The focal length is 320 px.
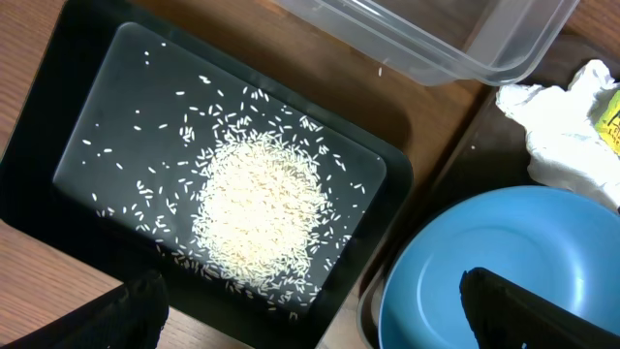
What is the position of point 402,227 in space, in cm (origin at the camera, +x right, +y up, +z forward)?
(7.7, -4.4, 26.9)

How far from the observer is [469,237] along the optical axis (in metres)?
0.263

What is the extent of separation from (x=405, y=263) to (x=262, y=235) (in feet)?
0.393

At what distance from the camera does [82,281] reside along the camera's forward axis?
11.08 inches

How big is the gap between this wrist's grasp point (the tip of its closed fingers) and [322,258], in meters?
0.180

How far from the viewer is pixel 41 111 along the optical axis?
230 millimetres

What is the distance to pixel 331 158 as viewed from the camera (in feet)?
0.853

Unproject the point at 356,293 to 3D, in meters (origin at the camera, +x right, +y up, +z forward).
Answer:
(0.038, -0.104, 0.278)

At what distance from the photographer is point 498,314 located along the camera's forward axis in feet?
0.258

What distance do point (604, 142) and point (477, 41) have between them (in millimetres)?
123

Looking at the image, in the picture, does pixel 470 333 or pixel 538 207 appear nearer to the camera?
pixel 538 207

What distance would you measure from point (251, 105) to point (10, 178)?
188mm

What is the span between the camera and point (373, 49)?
239mm

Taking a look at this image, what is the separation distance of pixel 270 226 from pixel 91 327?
204mm

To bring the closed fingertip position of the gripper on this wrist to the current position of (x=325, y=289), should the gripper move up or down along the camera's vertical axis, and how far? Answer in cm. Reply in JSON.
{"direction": "down", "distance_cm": 6.5}

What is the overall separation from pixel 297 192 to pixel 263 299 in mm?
101

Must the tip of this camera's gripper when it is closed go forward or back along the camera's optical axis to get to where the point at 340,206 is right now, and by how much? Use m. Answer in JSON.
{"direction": "forward", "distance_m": 0.170}

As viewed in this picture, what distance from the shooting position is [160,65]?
252 mm

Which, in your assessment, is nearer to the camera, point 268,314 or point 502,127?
point 502,127

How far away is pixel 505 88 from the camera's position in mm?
238

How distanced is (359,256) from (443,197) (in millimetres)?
86

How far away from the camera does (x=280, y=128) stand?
25.7 cm

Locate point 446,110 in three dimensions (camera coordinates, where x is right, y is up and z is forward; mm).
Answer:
(109, 53, 256)

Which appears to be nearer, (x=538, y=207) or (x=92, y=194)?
(x=538, y=207)

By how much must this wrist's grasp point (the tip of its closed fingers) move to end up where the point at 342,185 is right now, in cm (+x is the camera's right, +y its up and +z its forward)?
(2.6, 2.5, 16.8)
